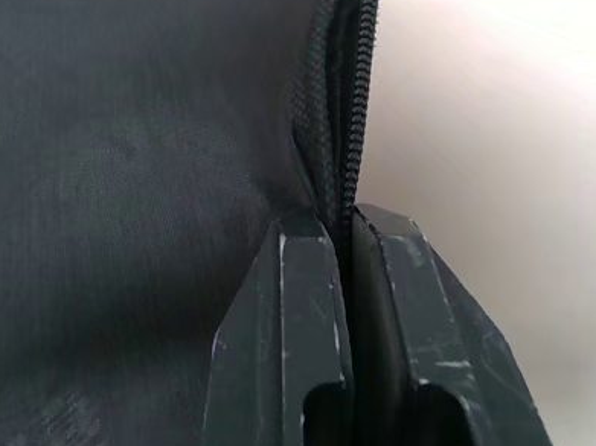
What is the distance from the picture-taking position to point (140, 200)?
0.390ft

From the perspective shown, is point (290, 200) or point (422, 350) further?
point (290, 200)

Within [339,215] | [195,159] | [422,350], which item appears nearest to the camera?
[422,350]

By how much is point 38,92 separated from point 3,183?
0.024 metres

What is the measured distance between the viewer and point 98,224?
119 millimetres

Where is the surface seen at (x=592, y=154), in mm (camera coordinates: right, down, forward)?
(86, -20, 176)

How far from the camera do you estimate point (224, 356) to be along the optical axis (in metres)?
0.065

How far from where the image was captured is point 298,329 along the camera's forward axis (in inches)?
2.59

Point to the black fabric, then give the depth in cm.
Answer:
(72,113), 13.1 cm

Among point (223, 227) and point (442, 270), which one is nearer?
point (442, 270)

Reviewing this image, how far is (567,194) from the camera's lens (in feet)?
0.556

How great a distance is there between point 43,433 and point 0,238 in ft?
0.134

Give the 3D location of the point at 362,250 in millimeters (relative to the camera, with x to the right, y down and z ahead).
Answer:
(8, 3, 79)

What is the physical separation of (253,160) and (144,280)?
1.20 inches

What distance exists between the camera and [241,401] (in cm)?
6.0

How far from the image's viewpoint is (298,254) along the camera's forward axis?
2.94 inches

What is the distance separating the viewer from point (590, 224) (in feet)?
0.545
